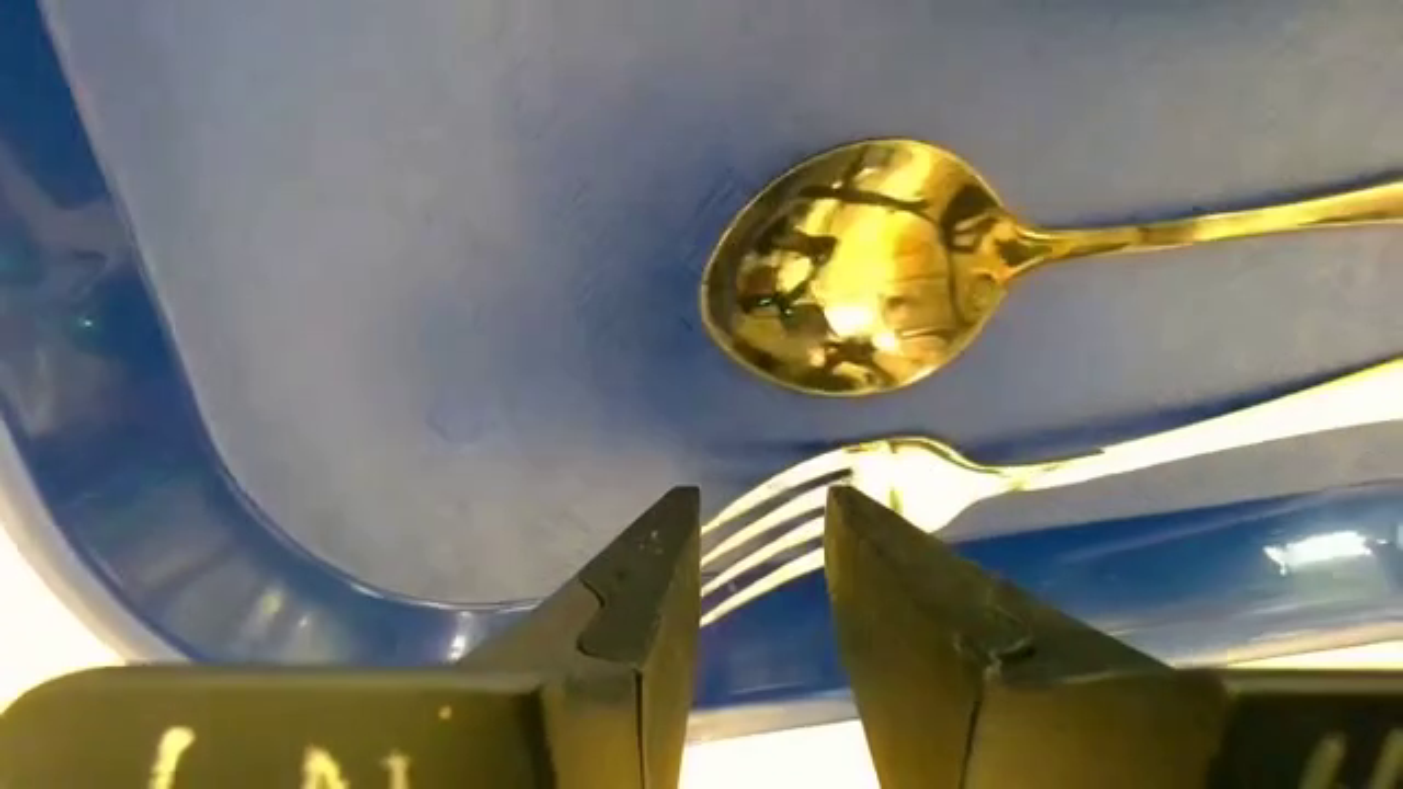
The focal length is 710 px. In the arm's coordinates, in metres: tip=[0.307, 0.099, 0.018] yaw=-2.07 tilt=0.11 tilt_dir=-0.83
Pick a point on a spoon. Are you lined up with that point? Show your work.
Spoon: at (869, 259)
Spot straight below the gripper: (759, 481)
Gap right in the image ≈ 0.016 m
Gap up in the image ≈ 0.040 m
Image right, in the arm's axes = (cos(yaw), sin(yaw)) = (cos(-2.07), sin(-2.07)) = (-0.479, -0.878)
Image up, in the arm's axes = (-sin(yaw), cos(yaw)) = (0.878, -0.479)
Move = gap right × image right + gap up × image up = 0.016 × (-0.479, -0.878) + 0.040 × (0.878, -0.479) = (0.027, -0.033) m
Goal = tip + move = (0.307, 0.099) + (0.027, -0.033) = (0.334, 0.066) m
Distance to move = √(0.027² + (-0.033)²) = 0.043 m
Lined up (within 0.02 m)? 0.043 ≥ 0.02, so no
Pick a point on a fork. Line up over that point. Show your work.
Fork: at (908, 470)
Spot straight below the gripper: (759, 481)
Gap right in the image ≈ 0.027 m
Gap up in the image ≈ 0.003 m
Image right, in the arm's axes = (cos(yaw), sin(yaw)) = (cos(-2.07), sin(-2.07)) = (-0.479, -0.878)
Image up, in the arm's axes = (-sin(yaw), cos(yaw)) = (0.878, -0.479)
Move = gap right × image right + gap up × image up = 0.027 × (-0.479, -0.878) + 0.003 × (0.878, -0.479) = (-0.010, -0.025) m
Goal = tip + move = (0.307, 0.099) + (-0.010, -0.025) = (0.297, 0.074) m
Distance to move = √((-0.010)² + (-0.025)²) = 0.027 m
Already lined up (within 0.02 m)? 0.027 ≥ 0.02, so no
